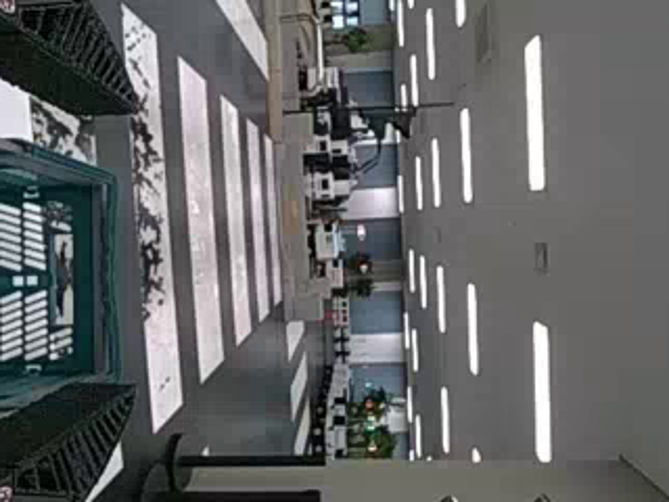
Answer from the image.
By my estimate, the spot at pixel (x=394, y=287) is 13.89m from the camera.
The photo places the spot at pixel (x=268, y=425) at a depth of 5.20m.
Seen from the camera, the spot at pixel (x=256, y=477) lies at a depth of 2.82m.
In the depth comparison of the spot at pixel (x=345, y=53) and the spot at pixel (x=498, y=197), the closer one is the spot at pixel (x=498, y=197).
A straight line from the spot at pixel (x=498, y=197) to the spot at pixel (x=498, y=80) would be 1.24m long.
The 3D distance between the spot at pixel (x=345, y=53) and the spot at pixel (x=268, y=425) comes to 11.26m.
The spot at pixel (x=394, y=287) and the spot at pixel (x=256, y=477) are 11.31m apart.
